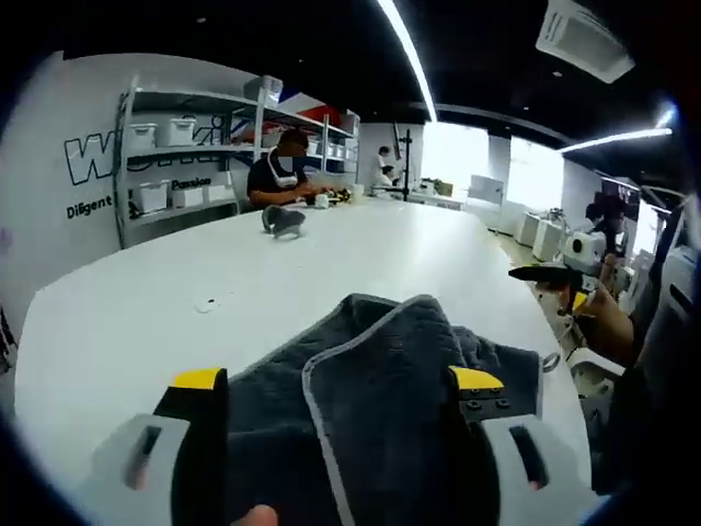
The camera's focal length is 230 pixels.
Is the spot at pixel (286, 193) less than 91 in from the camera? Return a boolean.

true

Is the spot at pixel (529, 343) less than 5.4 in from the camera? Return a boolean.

false

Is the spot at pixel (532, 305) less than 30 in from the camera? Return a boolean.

true

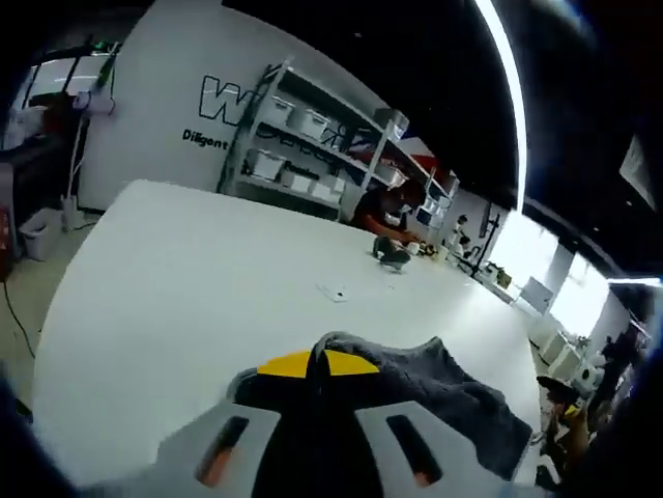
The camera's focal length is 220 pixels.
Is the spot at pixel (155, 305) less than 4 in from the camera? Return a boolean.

false

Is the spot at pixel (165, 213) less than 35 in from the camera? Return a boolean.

true

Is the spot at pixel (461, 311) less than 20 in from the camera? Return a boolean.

false

